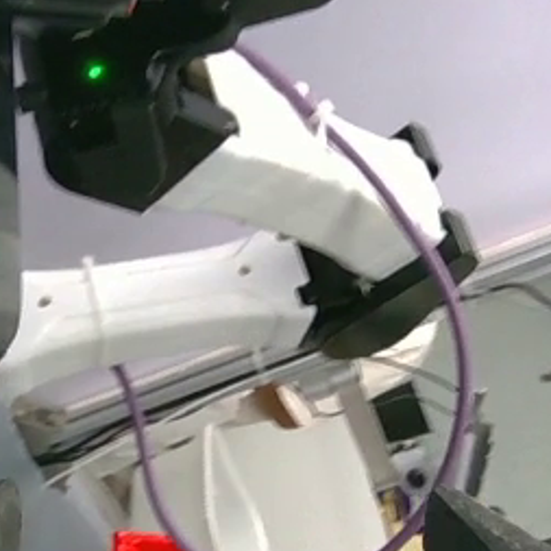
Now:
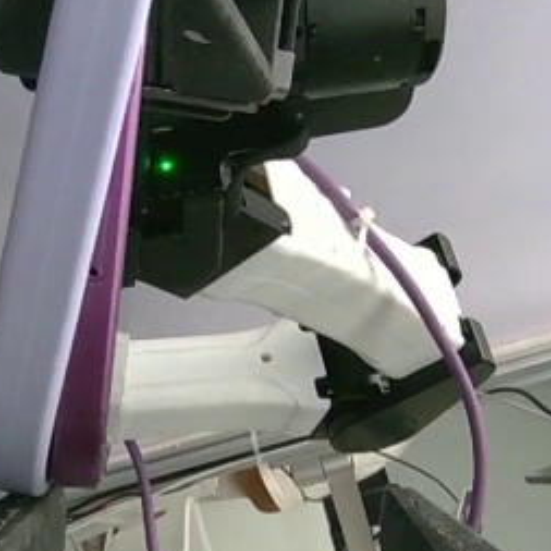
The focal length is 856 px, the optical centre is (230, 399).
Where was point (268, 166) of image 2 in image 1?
[209, 63]
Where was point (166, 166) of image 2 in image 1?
[95, 72]
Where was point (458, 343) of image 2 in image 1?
[436, 238]
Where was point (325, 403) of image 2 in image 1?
[309, 312]
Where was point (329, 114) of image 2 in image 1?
[258, 0]
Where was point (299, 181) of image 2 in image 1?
[247, 77]
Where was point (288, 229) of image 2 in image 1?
[235, 131]
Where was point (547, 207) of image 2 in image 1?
[540, 91]
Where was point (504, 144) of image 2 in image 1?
[489, 27]
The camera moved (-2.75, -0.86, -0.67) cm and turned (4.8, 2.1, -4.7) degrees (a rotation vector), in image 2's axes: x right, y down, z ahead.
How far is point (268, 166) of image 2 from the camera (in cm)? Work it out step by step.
In image 1: (209, 63)
Lens distortion: small
With the camera's turn undone = (209, 63) rotated by (-4.8, -2.1, 4.7) degrees = (203, 141)
Disparity in x = 203 - 268 = -65 px
Pixels from centre = 203 - 230 = -27 px
Depth = (focal length * move right - pixels from centre * move ahead) / disparity = (856 * (-2.75) - (-27) * (-0.67)) / (-65) = (-2354 - 18.09) / (-65) = -2372.09 / (-65) = 36.5 cm
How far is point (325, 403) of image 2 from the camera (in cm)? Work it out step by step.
In image 1: (309, 312)
Lens distortion: small
With the camera's turn undone = (309, 312) rotated by (-4.8, -2.1, 4.7) degrees = (281, 390)
Disparity in x = 281 - 325 = -44 px
Pixels from centre = 281 - 230 = 51 px
Depth = (focal length * move right - pixels from centre * move ahead) / disparity = (856 * (-2.75) - 51 * (-0.67)) / (-44) = (-2354 - (-34.17)) / (-44) = -2319.83 / (-44) = 52.7 cm
